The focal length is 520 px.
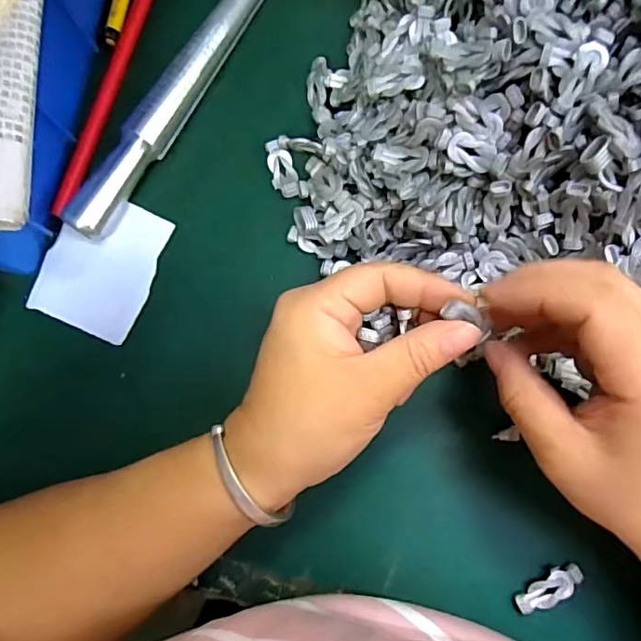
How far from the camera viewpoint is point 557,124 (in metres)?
0.24

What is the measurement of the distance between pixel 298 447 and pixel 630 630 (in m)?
0.21

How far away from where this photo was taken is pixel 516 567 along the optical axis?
0.27m

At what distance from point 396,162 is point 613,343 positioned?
0.14 m

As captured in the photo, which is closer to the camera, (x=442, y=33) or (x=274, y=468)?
(x=274, y=468)

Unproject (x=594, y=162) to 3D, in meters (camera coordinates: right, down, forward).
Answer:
(0.120, -0.069, 0.227)

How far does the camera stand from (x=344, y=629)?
0.22m

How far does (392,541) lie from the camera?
0.27 m

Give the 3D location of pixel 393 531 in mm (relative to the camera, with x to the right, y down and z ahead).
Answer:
(40, 114, 273)

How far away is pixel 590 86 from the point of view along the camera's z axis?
23.2 centimetres

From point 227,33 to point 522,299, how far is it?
0.23m

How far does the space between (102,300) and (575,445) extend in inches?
9.82

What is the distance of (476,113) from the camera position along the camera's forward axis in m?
0.25

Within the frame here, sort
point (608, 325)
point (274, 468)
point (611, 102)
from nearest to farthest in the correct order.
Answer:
point (608, 325) < point (274, 468) < point (611, 102)

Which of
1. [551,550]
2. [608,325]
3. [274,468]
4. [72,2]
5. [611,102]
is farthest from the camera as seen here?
[72,2]

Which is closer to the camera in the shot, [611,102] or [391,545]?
[611,102]

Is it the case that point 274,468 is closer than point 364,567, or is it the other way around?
point 274,468

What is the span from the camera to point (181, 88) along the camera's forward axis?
300 millimetres

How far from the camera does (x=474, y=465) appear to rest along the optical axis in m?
0.28

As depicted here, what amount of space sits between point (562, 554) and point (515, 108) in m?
0.23

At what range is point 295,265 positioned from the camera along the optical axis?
30.0cm

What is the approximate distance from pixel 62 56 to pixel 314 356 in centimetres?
21.7

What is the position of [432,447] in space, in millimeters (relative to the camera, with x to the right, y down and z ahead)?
(62, 70, 281)
